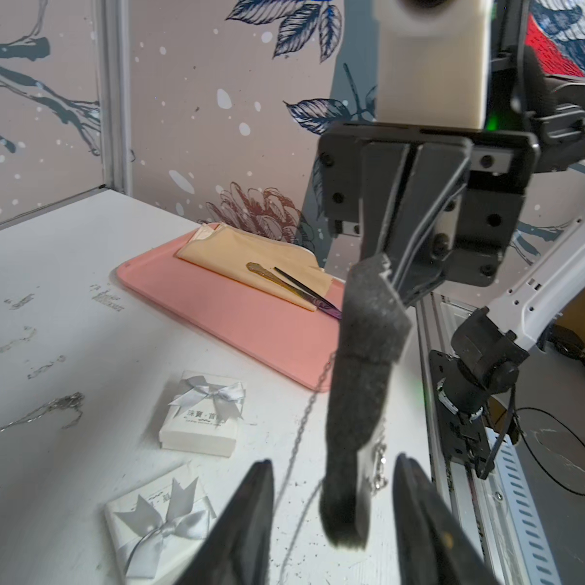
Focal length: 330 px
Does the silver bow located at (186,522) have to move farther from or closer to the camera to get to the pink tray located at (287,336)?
Farther.

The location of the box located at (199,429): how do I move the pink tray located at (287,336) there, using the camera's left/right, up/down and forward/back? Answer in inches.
Left by 2.4 inches; down by 2.4 inches; back by 7.6 inches.

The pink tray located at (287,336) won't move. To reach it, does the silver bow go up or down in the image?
Up.

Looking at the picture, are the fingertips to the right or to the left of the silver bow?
Right.

